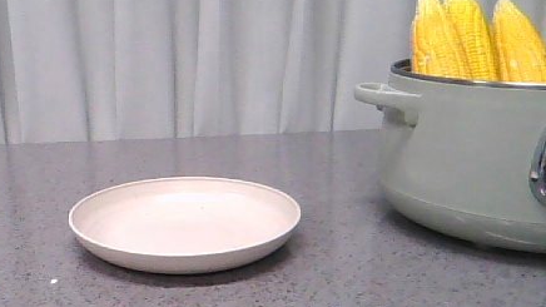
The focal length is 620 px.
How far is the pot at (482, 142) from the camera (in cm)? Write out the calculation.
Physical size ≈ 12.1 cm
Endpoints: (471, 240), (490, 82)
Size in pixels = √((490 − 471)² + (240 − 82)²) = 159 px
Distance = focal length × physical size / size in pixels = 620 × 12.1 / 159 = 47.2 cm
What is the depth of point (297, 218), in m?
0.508
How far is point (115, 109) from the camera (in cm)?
93.2
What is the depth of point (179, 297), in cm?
44.1
